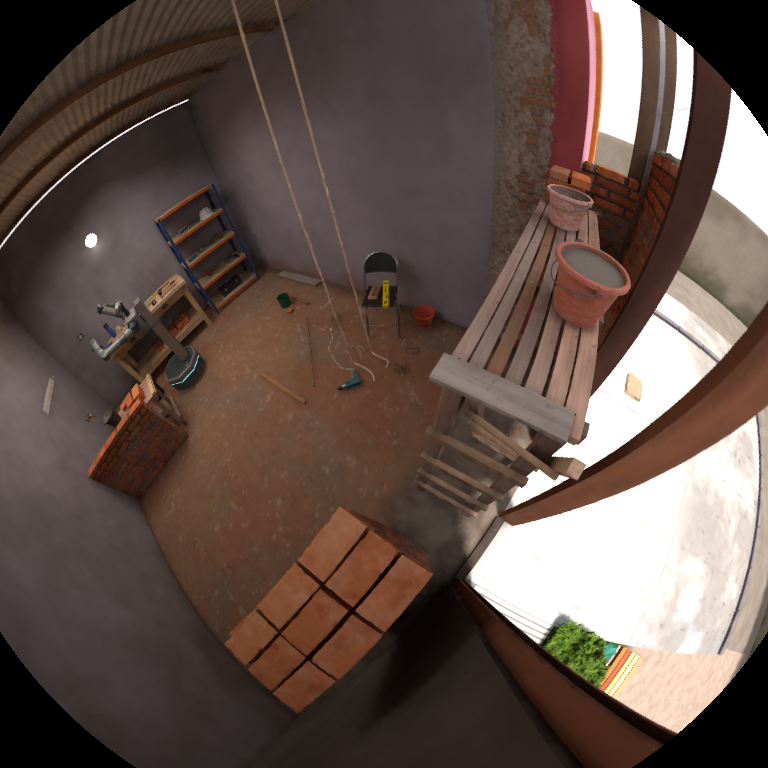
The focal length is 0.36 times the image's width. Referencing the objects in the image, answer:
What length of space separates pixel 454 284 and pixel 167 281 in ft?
12.924

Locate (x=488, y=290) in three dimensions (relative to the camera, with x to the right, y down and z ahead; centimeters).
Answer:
(92.2, -82.5, 221.8)

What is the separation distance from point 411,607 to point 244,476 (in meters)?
1.788

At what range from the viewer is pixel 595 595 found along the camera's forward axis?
47.64 inches

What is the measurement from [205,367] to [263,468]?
1781 millimetres

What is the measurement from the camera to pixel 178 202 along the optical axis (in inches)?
98.71

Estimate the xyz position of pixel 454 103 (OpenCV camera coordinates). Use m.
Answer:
(0.447, -1.780, 1.053)

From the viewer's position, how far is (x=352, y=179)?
78.35 inches

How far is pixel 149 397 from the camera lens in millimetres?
2101

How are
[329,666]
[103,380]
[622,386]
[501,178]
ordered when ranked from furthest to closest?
[103,380], [622,386], [501,178], [329,666]

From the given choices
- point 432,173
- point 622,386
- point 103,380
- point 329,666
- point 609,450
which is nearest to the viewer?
point 329,666

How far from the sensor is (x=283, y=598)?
23.09 inches

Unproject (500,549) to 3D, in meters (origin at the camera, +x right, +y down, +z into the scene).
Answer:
(0.841, 1.195, 1.617)

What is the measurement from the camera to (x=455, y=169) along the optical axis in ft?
4.875

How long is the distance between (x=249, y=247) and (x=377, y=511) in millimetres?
4431

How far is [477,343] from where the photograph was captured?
64.1 centimetres

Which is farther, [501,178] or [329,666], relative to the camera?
[501,178]

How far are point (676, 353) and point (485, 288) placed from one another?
3.002 m

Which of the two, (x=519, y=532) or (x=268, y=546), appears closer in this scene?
(x=519, y=532)

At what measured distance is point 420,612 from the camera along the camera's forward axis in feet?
4.775

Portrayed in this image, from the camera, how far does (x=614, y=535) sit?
142.7cm

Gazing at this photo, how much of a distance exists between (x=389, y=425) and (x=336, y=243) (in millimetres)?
2098
